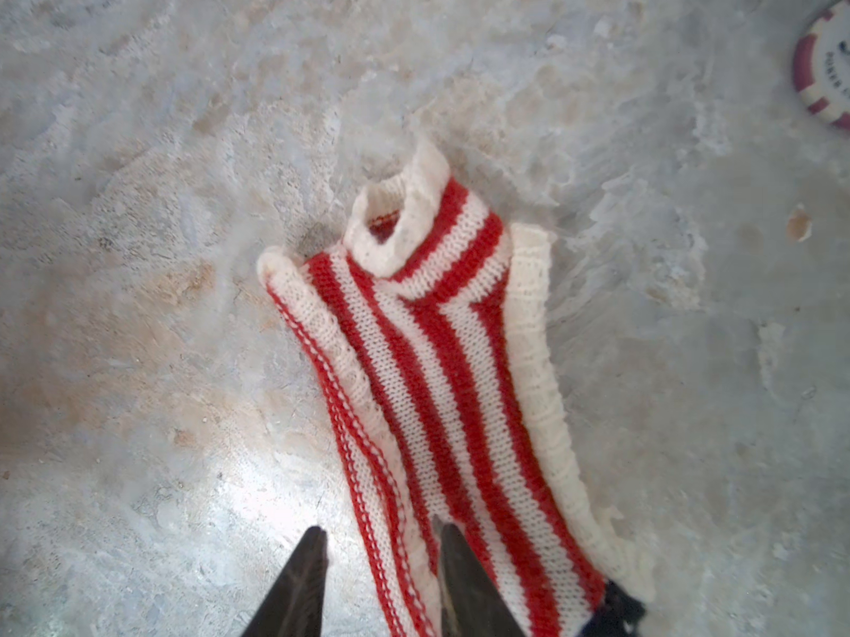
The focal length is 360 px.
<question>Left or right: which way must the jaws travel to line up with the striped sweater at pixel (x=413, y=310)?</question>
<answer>Right.</answer>
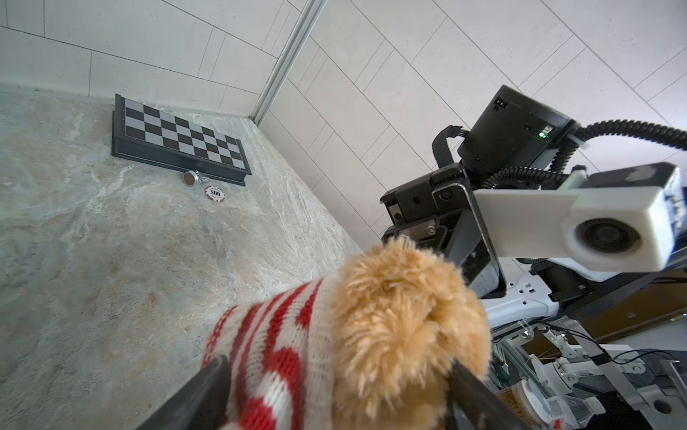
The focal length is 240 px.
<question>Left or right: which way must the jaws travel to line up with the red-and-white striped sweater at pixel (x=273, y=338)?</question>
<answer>Left.</answer>
